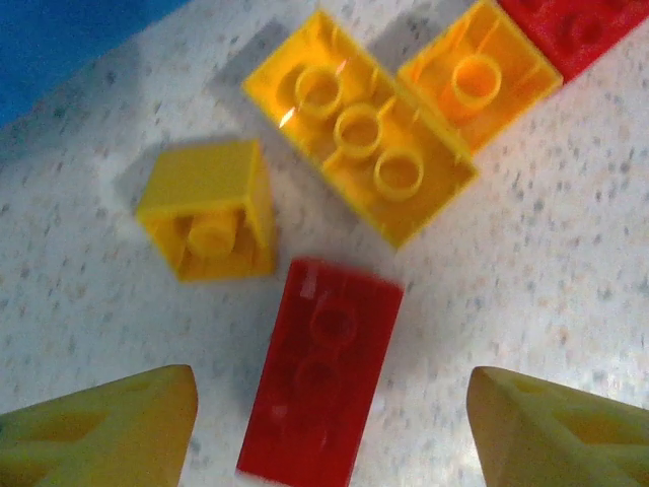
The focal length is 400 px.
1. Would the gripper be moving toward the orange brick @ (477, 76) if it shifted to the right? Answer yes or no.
yes
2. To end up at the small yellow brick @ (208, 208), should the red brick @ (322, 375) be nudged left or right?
left
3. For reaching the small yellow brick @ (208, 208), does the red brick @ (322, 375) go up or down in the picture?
up
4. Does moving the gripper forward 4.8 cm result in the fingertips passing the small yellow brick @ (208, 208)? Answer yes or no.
yes
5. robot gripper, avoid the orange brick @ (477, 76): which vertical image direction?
down
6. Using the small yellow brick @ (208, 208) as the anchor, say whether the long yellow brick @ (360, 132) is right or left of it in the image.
right
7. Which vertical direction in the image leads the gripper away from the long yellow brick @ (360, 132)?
down
